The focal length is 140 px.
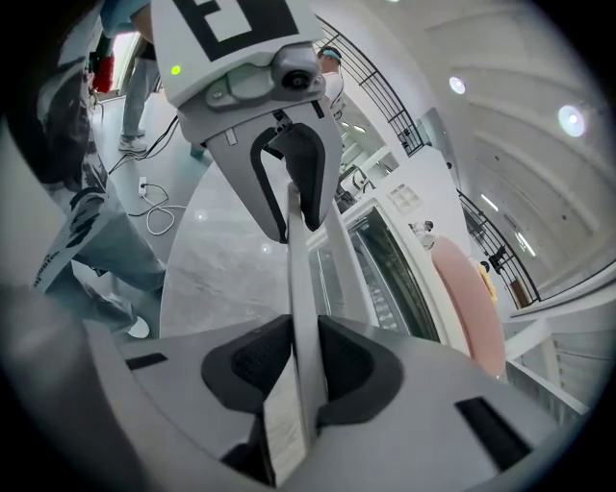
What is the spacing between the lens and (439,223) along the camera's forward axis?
2.64 meters

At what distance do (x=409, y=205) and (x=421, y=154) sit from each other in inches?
79.60

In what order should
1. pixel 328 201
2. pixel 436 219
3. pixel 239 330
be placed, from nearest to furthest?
pixel 239 330 < pixel 328 201 < pixel 436 219

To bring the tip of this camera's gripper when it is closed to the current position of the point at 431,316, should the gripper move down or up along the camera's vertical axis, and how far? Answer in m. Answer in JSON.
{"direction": "down", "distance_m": 0.033}

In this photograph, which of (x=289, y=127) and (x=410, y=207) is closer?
(x=289, y=127)

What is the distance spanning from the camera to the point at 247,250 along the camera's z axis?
1.041ft

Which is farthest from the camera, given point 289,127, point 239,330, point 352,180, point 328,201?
point 352,180

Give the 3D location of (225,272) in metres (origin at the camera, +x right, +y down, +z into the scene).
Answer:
(-0.156, 0.052, 0.253)

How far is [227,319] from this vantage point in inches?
8.28

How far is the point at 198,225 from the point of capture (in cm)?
25.7

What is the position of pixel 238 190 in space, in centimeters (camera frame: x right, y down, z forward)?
(-5.0, -4.0, 9.6)

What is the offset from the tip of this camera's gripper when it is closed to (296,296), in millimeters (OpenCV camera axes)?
(-1, -13, 2)

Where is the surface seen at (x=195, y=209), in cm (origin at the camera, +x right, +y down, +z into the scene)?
(-24.4, -7.9, 26.7)

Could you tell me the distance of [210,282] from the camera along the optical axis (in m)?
0.22

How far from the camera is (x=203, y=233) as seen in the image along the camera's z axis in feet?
0.84

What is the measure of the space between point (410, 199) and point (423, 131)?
2871mm

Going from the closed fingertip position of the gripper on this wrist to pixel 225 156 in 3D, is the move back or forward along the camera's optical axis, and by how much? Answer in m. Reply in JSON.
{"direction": "back", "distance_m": 0.024}

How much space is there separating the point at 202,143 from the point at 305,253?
11.6cm

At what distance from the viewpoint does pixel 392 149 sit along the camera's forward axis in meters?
3.83

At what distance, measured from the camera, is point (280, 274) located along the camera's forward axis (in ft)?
1.14

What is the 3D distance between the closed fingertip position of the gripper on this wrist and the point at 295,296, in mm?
14

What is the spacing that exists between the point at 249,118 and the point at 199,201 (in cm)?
29.6

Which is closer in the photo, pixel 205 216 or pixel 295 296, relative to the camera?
pixel 295 296

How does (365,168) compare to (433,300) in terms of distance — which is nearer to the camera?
(433,300)

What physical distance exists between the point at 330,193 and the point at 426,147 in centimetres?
593.9

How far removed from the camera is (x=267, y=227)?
117 millimetres

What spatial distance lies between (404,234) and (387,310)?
0.12 meters
